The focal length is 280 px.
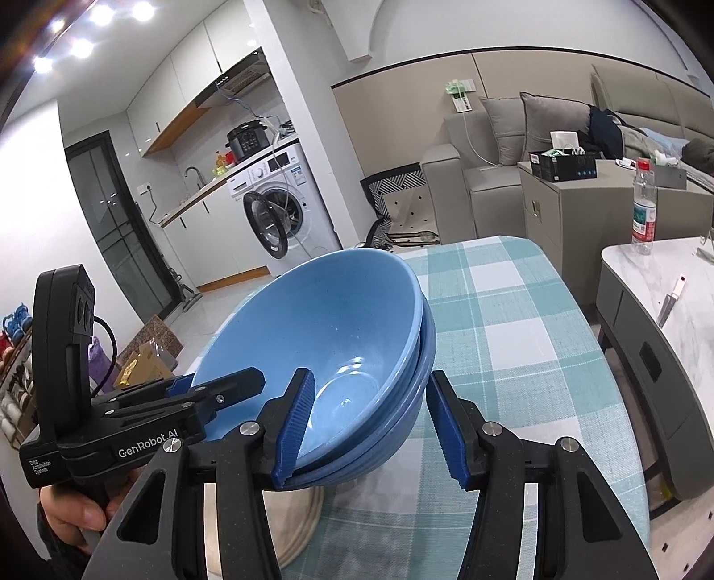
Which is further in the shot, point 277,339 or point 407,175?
point 407,175

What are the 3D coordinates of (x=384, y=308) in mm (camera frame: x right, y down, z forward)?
(10, 0, 182)

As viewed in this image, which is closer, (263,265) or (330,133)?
(330,133)

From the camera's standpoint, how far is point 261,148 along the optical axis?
4.953 feet

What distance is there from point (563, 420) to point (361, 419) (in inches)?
8.30

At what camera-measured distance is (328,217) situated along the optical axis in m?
1.644

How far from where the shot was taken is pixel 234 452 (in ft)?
0.210

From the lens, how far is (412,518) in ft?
0.563

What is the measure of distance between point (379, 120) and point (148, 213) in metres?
2.284

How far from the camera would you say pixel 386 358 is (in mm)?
183

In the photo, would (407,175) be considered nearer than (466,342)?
No

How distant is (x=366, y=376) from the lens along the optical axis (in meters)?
0.195

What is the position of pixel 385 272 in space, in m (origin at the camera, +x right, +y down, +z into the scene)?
(0.010, -0.023, 0.173)

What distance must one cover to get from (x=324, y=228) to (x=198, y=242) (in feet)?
4.449

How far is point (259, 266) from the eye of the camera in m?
2.095

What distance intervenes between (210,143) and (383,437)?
289.6 centimetres

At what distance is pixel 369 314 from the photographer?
0.196 metres

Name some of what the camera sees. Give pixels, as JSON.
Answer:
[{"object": "plastic water bottle", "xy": [643, 209]}, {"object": "marble-topped table", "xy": [670, 285]}]
